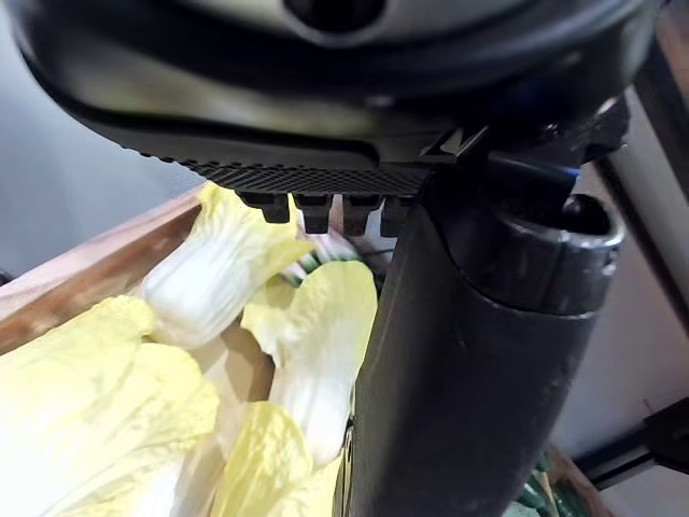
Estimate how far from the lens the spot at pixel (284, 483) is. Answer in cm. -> 20 cm
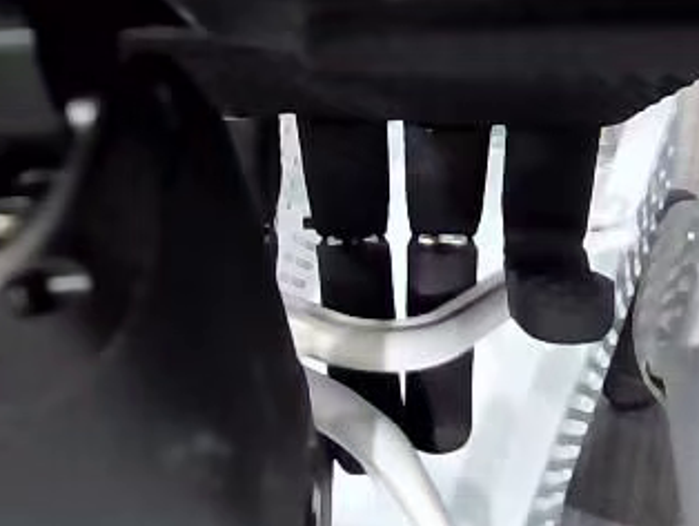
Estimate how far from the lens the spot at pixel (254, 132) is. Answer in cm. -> 11 cm
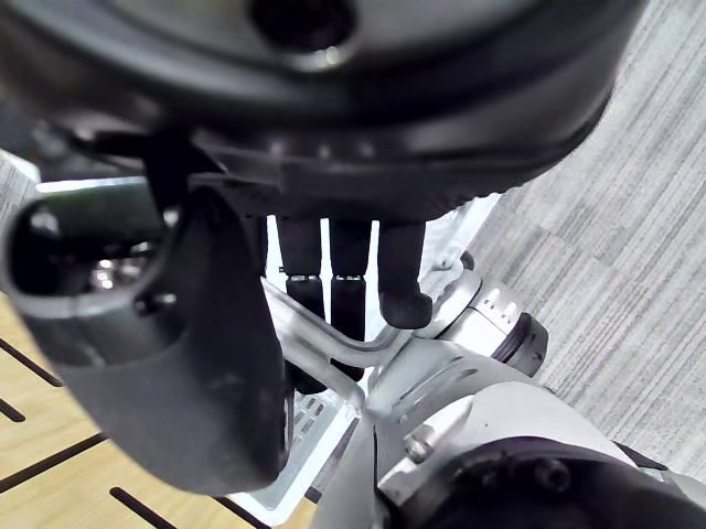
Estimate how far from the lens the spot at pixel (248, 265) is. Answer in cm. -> 6 cm
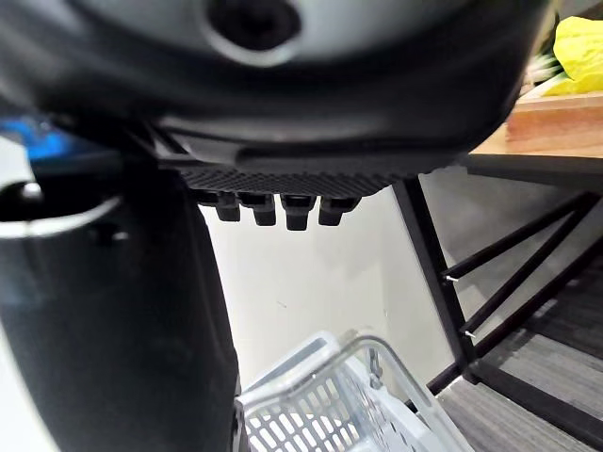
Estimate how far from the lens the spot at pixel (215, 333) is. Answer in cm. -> 6 cm
